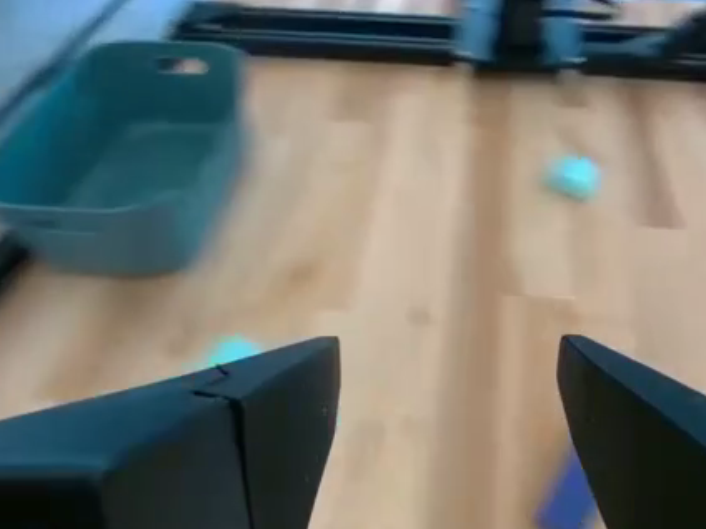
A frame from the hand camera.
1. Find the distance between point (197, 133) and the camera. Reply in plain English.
Roughly 19.9 in from the viewpoint.
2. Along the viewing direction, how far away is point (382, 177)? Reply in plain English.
Somewhere near 18.1 in.
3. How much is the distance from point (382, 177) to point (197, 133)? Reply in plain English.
Around 7.0 in.
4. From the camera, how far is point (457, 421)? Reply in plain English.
Roughly 12.4 in.
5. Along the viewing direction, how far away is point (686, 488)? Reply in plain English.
Estimated at 2.5 in.
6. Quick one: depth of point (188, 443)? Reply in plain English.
About 2.2 in from the camera.
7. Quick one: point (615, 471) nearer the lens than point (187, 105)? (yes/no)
yes
